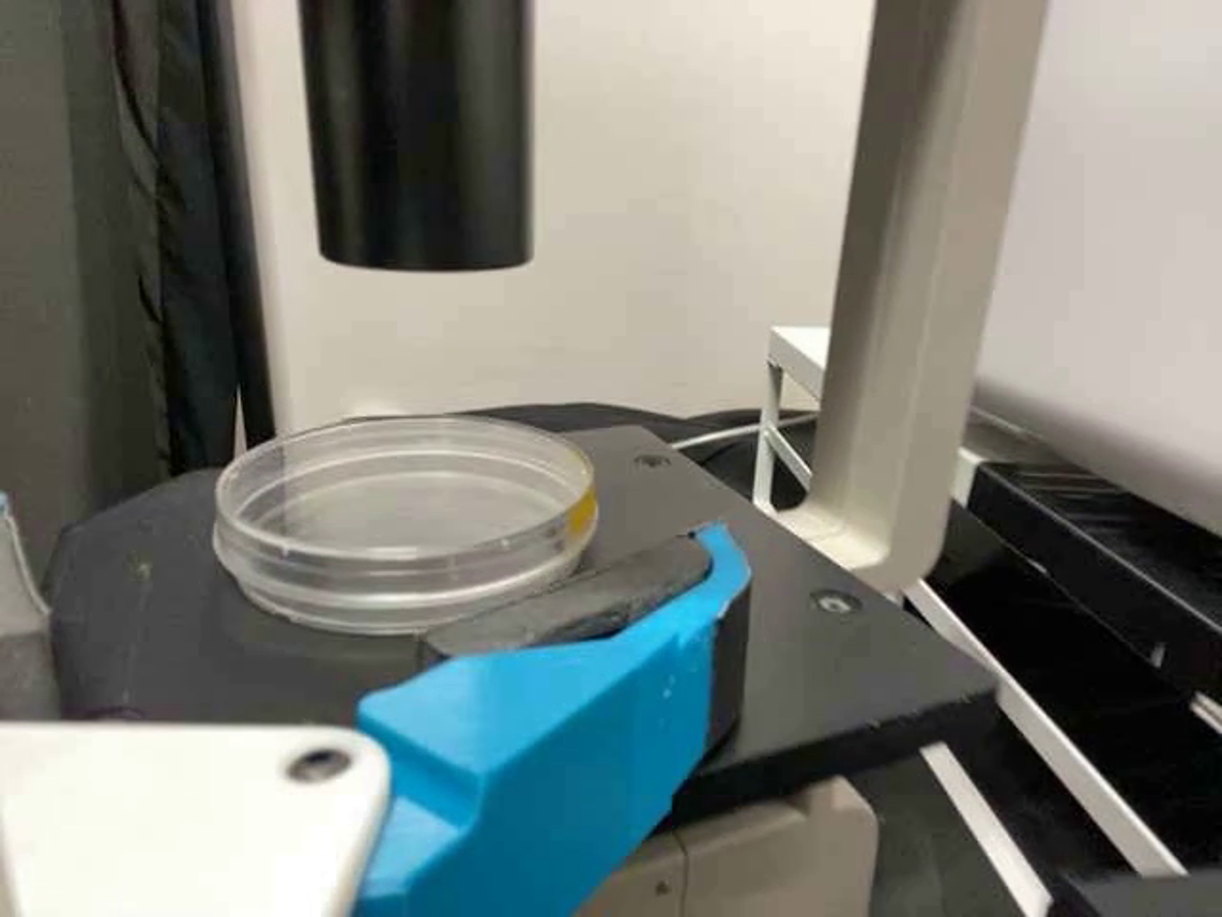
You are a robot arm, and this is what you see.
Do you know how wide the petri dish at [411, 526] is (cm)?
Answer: 9.0 cm.
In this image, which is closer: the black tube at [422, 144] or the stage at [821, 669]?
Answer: The black tube.
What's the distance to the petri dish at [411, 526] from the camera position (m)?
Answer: 0.204 m.
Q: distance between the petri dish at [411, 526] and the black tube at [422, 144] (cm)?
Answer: 8.9 cm.
